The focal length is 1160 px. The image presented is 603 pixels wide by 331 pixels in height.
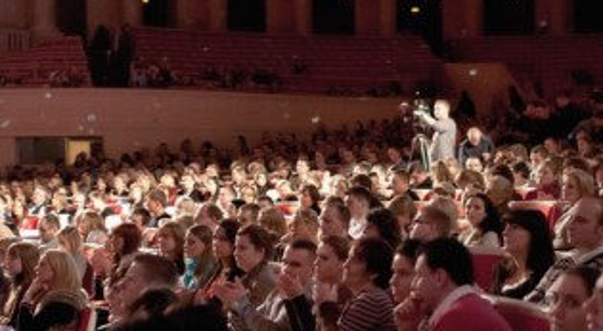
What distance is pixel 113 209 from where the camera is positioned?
11223mm

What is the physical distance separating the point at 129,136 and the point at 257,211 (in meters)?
13.5

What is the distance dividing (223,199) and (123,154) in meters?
9.68

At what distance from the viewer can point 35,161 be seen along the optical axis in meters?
20.7

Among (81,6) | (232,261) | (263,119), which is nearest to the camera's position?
(232,261)

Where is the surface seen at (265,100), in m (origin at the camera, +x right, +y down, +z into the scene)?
(-0.69, -1.24, 22.12)

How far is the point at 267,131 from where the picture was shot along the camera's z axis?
22071 mm

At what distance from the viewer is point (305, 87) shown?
2389cm

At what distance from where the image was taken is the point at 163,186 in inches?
532

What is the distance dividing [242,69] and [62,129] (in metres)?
4.61

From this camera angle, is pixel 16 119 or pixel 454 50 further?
pixel 454 50

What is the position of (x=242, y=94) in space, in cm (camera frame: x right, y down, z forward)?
(-112, -133, 2186)

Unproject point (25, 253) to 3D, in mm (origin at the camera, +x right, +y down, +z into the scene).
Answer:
(-1455, 465, 6118)

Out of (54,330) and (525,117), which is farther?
(525,117)

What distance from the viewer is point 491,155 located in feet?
40.0

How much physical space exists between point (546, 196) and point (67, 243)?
3.60 metres

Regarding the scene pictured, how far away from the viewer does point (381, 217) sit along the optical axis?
5565mm

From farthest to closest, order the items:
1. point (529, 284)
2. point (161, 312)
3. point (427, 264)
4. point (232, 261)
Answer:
1. point (232, 261)
2. point (529, 284)
3. point (427, 264)
4. point (161, 312)

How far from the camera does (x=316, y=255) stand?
4709 millimetres

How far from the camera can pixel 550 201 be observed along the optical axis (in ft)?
25.3

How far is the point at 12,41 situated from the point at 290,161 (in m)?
9.33

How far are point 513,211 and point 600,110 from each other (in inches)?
437

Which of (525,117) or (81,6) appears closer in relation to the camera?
(525,117)
